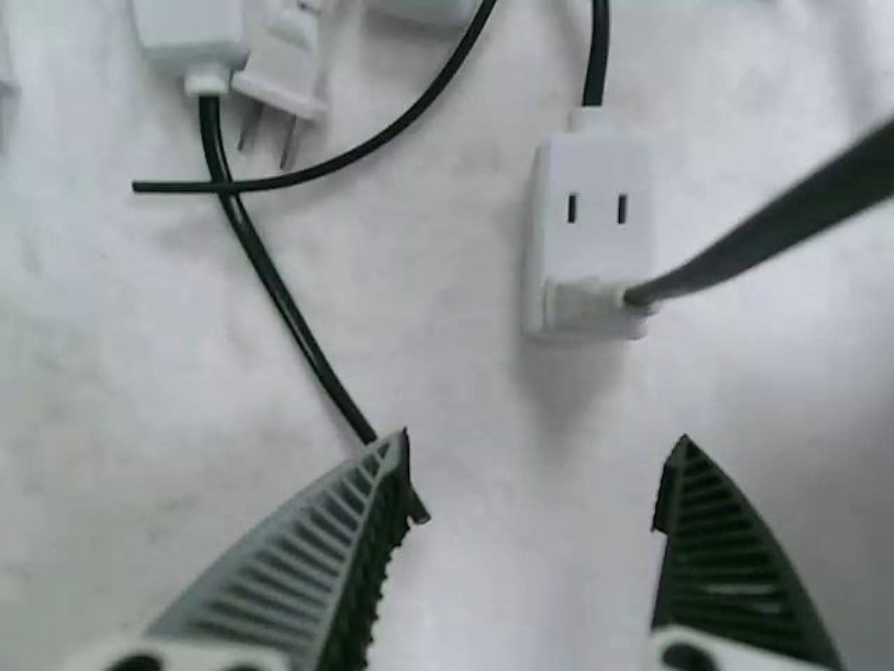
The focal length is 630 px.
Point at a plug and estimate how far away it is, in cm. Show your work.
Location: (588, 245)
Opposite edges: (528, 224), (651, 224)
Apparent size = 651 − 528 = 123 px
True size ≈ 3.0 cm
Depth = focal length × true size / apparent size = 630 × 3.0 / 123 = 15.4 cm
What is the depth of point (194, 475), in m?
0.18
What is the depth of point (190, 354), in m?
0.18
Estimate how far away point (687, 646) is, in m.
0.07
